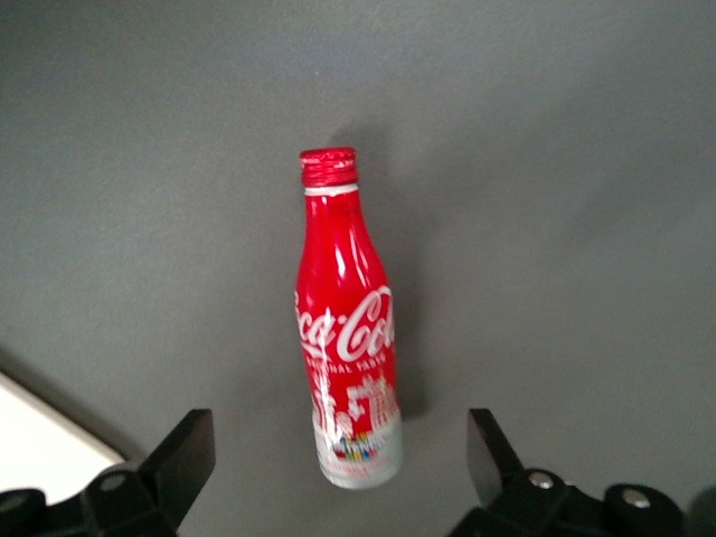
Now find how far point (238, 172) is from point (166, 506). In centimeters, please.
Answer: Just about 17.4 centimeters.
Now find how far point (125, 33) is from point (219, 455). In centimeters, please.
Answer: Just about 26.0 centimeters.
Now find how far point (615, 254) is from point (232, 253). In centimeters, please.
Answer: Just about 22.6 centimeters.
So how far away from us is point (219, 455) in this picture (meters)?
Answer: Depth: 0.291 meters.
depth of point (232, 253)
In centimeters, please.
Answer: The camera is 25.1 centimeters from point (232, 253).
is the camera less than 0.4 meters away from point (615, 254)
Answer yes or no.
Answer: yes
